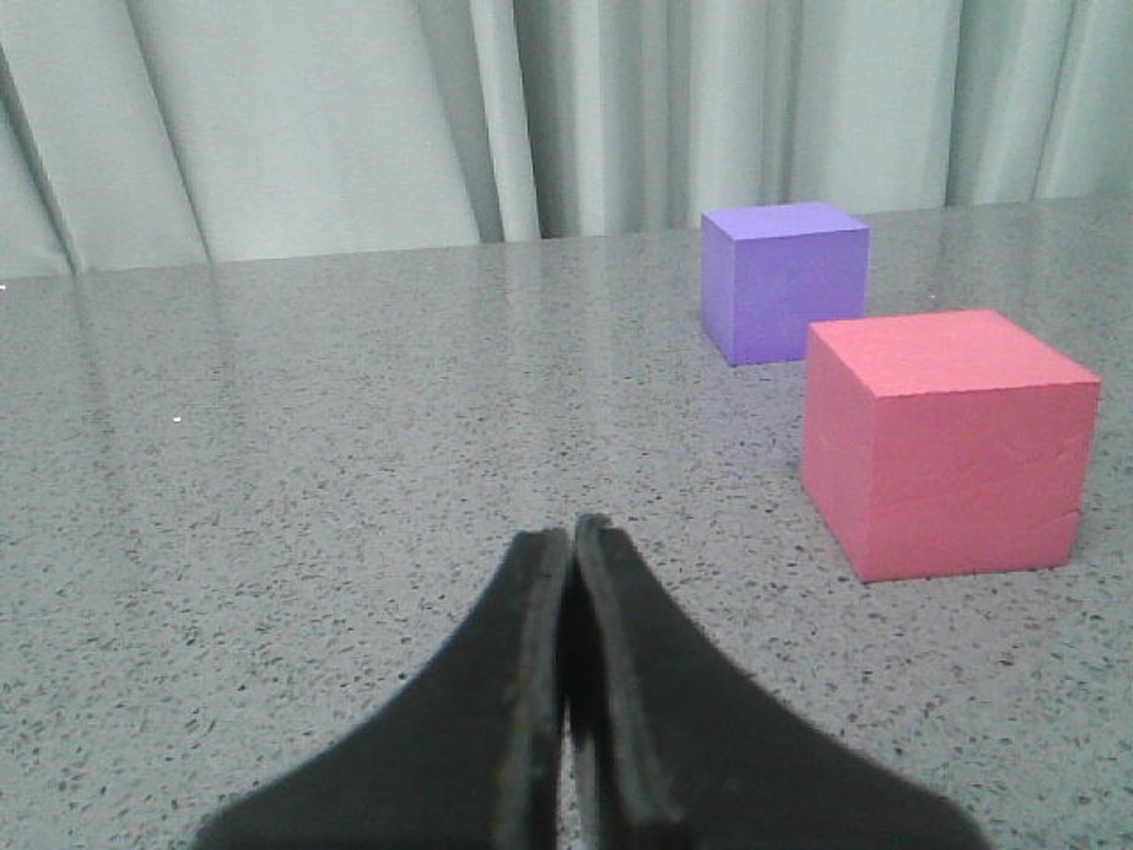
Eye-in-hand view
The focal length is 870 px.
Which way, left or right, is the correct direction to pan the camera to centre the purple cube @ [781, 266]? Answer: right
If you pull the purple cube @ [781, 266] toward the centre of the photo, on which side of it are you, left or right? Answer: left
